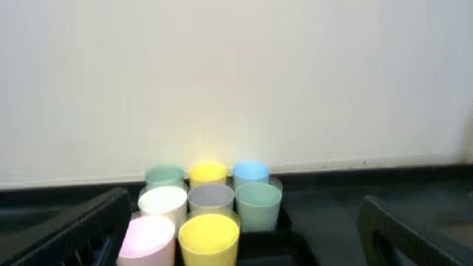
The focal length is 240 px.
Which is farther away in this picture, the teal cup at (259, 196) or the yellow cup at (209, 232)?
I think the teal cup.

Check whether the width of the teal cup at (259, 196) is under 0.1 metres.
Yes.

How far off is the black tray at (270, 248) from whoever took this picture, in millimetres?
Around 365 millimetres.

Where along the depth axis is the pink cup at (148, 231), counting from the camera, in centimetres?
It's about 31.9 centimetres away.

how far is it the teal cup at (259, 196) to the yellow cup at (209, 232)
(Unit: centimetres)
About 12.3 centimetres, straight-line.

